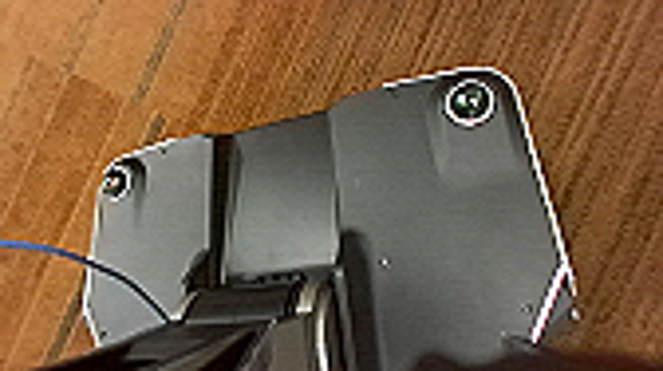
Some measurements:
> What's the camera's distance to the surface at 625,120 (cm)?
60.3
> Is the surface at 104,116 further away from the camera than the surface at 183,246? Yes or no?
yes
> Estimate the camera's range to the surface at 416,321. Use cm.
38.7
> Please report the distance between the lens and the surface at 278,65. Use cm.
80.8
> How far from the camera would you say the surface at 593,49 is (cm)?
62.8
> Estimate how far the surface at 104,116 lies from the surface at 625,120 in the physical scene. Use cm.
113.2
